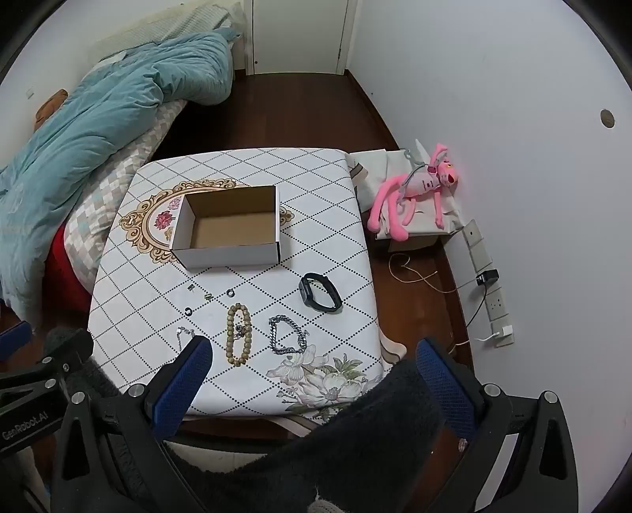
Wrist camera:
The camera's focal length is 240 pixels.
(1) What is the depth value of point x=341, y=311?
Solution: About 38.8 cm
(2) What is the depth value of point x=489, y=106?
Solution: About 47.5 cm
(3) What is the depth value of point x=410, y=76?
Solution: About 85.4 cm
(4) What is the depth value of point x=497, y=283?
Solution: About 60.1 cm
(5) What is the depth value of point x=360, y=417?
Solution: About 27.1 cm
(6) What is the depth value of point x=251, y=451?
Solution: About 30.0 cm
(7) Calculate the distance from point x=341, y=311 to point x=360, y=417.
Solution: About 17.2 cm
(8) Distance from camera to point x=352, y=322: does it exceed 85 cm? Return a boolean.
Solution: False
